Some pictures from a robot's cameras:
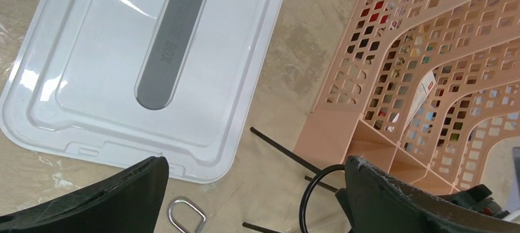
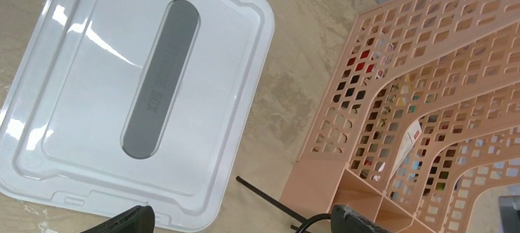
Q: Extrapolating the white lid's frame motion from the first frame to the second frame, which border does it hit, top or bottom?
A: bottom
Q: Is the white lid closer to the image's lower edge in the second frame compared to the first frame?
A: yes
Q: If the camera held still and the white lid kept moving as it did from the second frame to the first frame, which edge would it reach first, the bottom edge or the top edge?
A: the top edge
